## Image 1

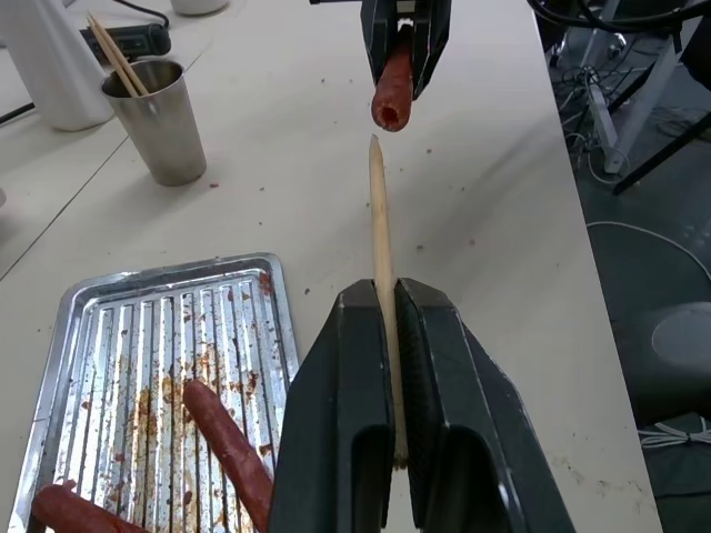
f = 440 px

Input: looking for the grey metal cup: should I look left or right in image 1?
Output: left
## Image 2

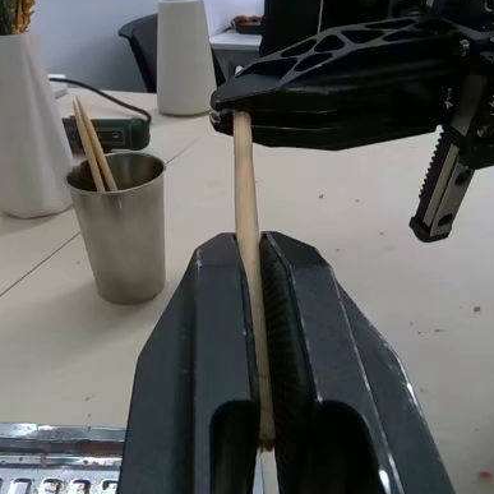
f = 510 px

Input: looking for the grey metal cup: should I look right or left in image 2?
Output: left
